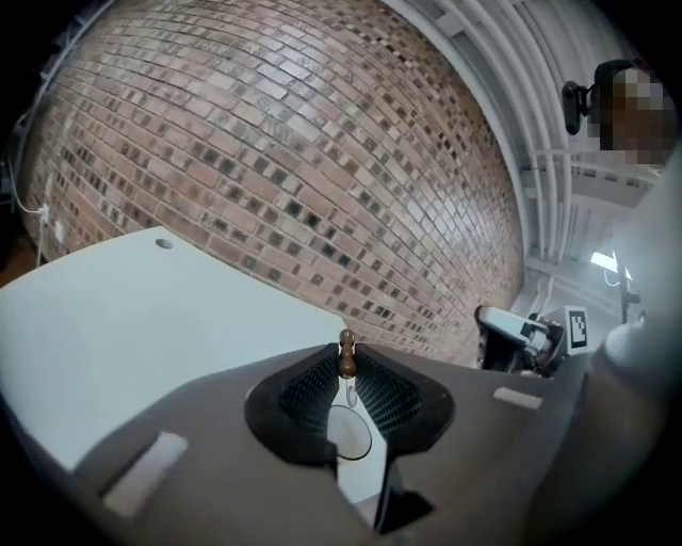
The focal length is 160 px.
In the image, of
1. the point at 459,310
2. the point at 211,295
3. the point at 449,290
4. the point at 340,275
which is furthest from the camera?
the point at 459,310

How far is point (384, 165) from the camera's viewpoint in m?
0.550

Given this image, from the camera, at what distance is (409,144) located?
1.799ft

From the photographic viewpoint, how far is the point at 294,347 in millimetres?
383

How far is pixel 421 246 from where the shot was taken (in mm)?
744

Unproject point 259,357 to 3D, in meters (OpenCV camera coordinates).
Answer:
(-0.173, 0.184, 0.288)

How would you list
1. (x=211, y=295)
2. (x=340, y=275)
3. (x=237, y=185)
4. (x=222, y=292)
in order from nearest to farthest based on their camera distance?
(x=211, y=295)
(x=222, y=292)
(x=237, y=185)
(x=340, y=275)

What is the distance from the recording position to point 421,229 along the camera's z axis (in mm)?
710

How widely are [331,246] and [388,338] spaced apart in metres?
0.668

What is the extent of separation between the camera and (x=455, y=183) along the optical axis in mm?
694

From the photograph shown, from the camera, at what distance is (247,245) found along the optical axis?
19.47 inches

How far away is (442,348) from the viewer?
49.39 inches

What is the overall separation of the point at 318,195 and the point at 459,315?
139.2cm

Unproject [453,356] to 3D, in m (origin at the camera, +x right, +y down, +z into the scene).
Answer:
(1.245, 0.982, 1.463)

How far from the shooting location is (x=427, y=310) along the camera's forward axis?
3.101 ft

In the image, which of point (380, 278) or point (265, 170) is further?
point (380, 278)

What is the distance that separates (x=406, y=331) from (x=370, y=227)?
0.707m

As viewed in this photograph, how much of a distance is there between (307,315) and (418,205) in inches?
26.11

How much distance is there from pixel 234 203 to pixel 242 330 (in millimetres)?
386

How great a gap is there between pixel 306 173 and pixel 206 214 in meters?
0.357

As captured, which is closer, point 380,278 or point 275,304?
point 275,304

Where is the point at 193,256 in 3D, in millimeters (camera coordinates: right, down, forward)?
(-462, -40, 391)
